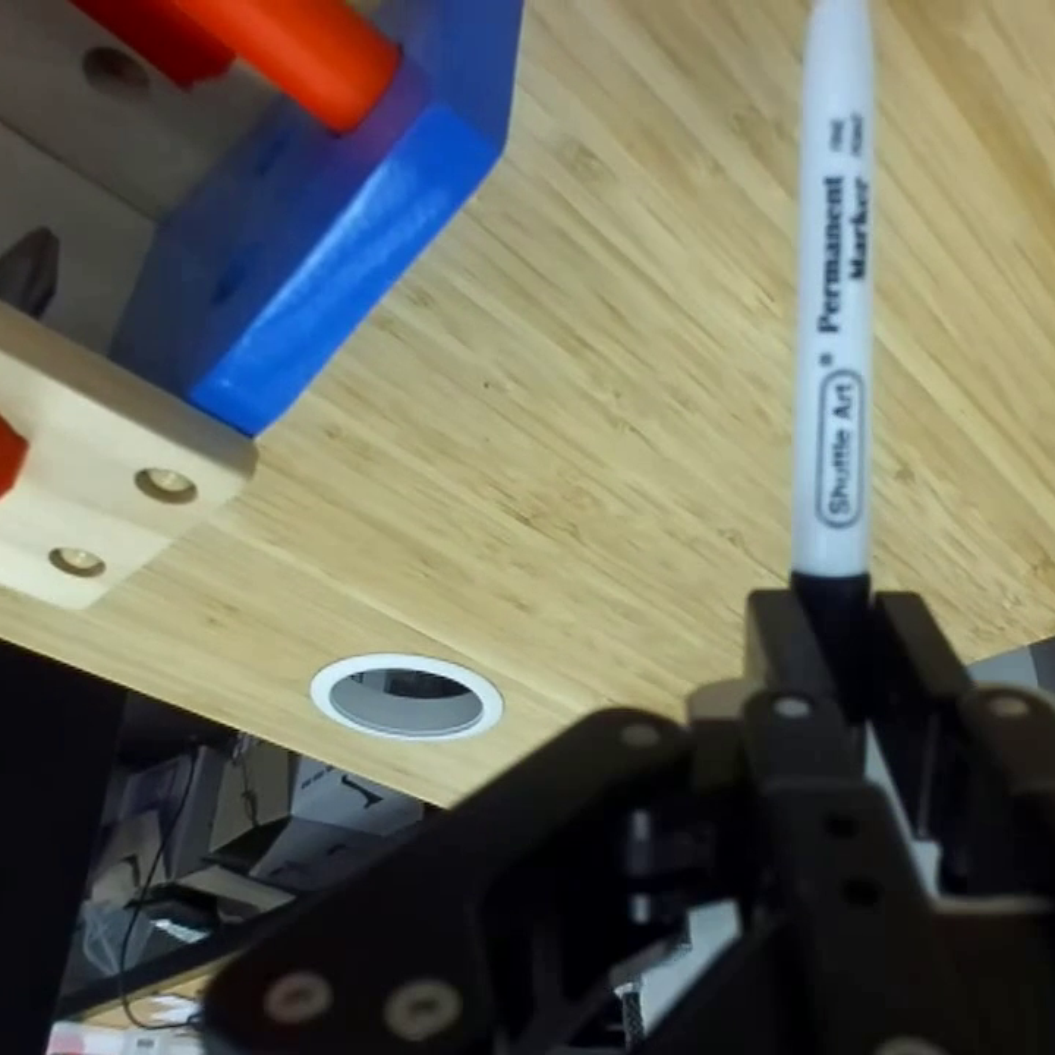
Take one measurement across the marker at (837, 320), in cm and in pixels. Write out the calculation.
Actual size ~ 1.1 cm
Opposite edges: (798, 320), (871, 321)
Apparent size = sqrt((871 - 798)**2 + (321 - 320)**2) = 73 px
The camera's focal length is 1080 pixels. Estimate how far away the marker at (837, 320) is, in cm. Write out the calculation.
Depth = focal length * actual size / apparent size = 1080 * 1.1 / 73 = 16.3 cm
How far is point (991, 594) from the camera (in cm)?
45.8
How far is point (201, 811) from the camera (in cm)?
259.2
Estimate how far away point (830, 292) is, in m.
0.161
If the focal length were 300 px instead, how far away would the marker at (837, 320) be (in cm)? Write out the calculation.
Depth = focal length * actual size / apparent size = 300 * 1.1 / 73 = 4.5 cm
